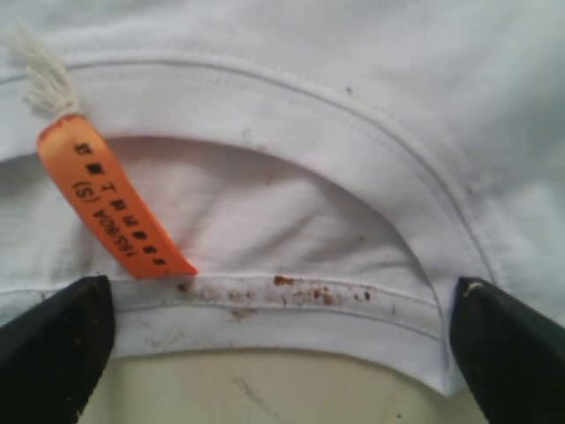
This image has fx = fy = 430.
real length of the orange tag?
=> 0.046 m
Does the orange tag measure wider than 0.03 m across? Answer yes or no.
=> no
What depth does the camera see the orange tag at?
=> 0.102 m
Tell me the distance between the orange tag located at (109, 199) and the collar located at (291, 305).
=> 0.057 m
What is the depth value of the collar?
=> 0.124 m
